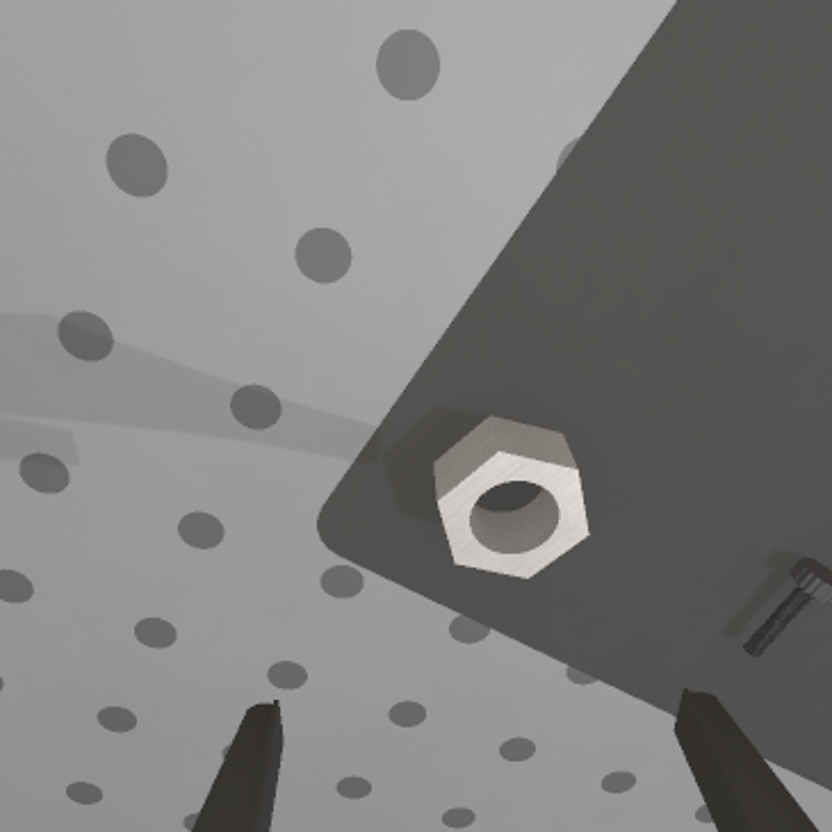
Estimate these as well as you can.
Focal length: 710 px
Where's point (748, 90) relative to you, gripper frame, all three ways? (Unit: cm) Count left and down and forward as positive.
Answer:
-6.6, -10.9, 8.0
Where's point (3, 270) relative to you, gripper frame, all three ways? (Unit: cm) Positive means left and down and forward.
Answer:
11.4, -6.8, 8.3
Where's point (514, 26) relative to you, gripper frame, all three ways? (Unit: cm) Use signs: + is left and down and forward.
Answer:
-1.1, -12.1, 8.0
Along the approach axis only, how far from the fingertips to the nut? (Unit: cm)
Answer:
7.6
How much farther forward along the approach axis is the bolt than the fingertips? (Unit: cm)
Answer:
7.3
In which direction and by how much should the end effector translate sideways to align with the bolt? (Unit: cm) Positive means left.
Answer:
-11.3
What lateral correction lines the TCP up with the nut? (Unit: cm) Use signs: + is left.
Answer:
-2.2
